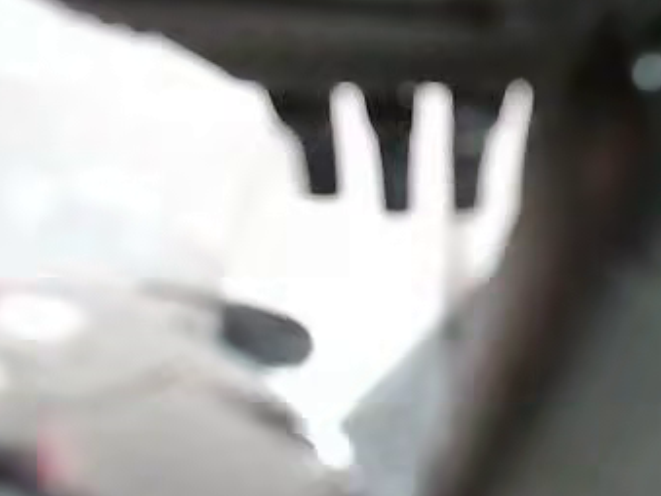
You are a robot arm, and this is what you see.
Q: Distance of the point at (332,94) from the lens, in mm? Leave out the unit.
A: 147
Q: From where this photo was taken, how far away is the point at (605,457), in mm? Leave out the unit.
A: 61
Q: Depth to the point at (205,424), please. Measure in mm. Leave out the unit.
A: 140
Q: Which is the more faraway one, the point at (634,450) or the point at (102,352)?
A: point at (102,352)
Q: The point at (180,36) is how far from the camera, in mm? Leave out the unit.
A: 61
Q: Distance of the point at (194,452) from the lens, in mm? Leave out the unit.
A: 123
Q: Distance of the point at (332,94) relative to the point at (102,352), in mm? Leave out the unit.
A: 144
